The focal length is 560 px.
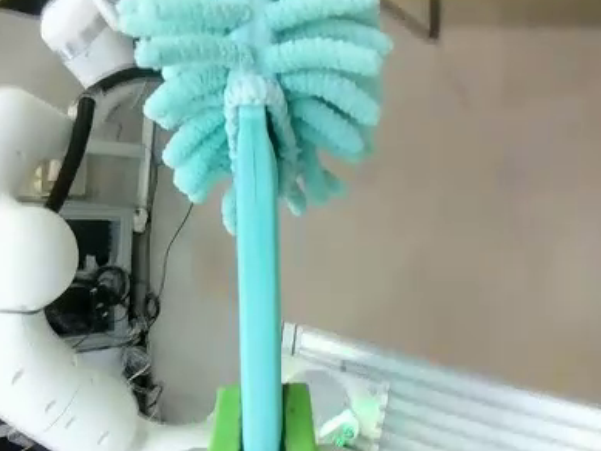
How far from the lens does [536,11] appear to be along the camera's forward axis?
59.2 centimetres

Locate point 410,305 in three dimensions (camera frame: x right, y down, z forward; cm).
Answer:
(14.4, 10.1, 72.1)

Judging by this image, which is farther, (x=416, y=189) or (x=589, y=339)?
(x=416, y=189)

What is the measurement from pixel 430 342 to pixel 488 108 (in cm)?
29.6

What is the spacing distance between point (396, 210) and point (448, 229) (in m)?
0.081

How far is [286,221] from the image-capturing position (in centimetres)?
87.0

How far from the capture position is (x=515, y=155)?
62.5cm

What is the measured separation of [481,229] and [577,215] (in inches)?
4.81

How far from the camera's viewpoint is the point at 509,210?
2.071 feet

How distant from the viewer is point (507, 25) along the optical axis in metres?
0.619

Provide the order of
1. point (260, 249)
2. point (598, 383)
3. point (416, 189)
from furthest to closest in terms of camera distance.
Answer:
point (416, 189), point (598, 383), point (260, 249)

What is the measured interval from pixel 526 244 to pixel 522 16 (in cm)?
26.6

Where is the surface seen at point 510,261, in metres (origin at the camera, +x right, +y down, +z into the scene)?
(0.247, 0.039, 0.631)

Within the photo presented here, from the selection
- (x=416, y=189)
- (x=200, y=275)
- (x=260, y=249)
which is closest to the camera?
(x=260, y=249)

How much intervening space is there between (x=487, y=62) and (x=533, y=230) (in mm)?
205

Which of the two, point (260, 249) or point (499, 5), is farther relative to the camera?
point (499, 5)

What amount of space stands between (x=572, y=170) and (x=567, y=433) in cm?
33.7

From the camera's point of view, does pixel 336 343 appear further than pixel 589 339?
Yes

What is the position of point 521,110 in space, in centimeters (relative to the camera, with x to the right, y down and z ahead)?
(25.8, -13.4, 61.6)

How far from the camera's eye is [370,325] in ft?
2.513

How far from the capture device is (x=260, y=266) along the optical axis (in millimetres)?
121

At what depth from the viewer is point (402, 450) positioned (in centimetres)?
80.8

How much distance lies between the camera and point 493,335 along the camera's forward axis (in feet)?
2.105
